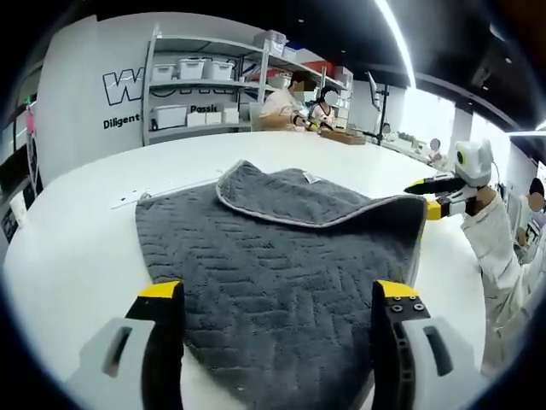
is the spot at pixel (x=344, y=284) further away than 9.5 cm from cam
yes
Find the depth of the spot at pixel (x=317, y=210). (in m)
0.253 m
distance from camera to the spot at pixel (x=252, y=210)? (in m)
0.233 m
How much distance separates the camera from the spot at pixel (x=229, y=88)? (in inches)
93.0 in
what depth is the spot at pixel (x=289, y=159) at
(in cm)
54.3 cm
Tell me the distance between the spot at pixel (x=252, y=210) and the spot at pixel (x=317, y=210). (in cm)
9.2 cm
